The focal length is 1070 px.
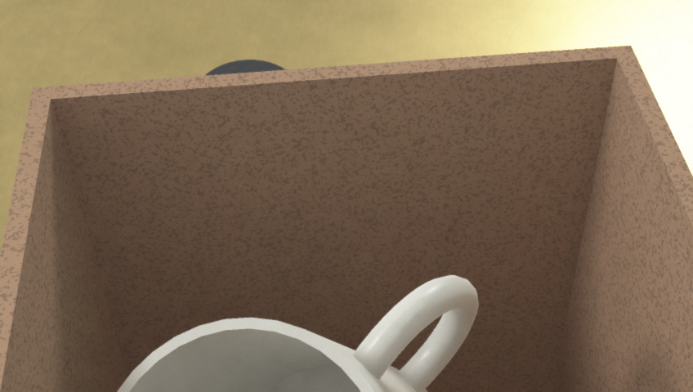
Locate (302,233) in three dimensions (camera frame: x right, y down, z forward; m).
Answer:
(-0.016, 0.014, 0.400)

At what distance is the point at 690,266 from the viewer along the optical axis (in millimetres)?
304

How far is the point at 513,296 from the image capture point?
43.7 cm

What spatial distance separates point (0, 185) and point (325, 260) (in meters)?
0.303

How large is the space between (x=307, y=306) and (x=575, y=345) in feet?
0.367

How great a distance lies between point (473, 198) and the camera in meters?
0.395

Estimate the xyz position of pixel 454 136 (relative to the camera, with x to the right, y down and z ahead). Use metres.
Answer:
(0.038, -0.021, 0.373)

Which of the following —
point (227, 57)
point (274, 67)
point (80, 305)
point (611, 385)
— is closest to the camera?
point (80, 305)

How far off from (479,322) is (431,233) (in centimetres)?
6.1

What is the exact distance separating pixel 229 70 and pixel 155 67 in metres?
0.237

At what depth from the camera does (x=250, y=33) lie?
0.744m

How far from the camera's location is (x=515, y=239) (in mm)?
413

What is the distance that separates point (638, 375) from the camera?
1.177ft

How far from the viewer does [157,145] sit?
36.4cm

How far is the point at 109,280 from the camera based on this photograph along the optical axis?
409 mm

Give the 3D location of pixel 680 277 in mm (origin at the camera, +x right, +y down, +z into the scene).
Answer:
(98, 24, 312)

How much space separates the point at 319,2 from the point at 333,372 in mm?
444

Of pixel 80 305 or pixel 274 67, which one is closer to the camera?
pixel 80 305

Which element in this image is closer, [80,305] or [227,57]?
[80,305]

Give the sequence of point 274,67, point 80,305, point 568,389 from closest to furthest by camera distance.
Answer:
point 80,305 → point 568,389 → point 274,67

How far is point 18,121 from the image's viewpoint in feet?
2.234

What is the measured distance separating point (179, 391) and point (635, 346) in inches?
6.04

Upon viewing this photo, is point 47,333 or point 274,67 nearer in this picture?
point 47,333
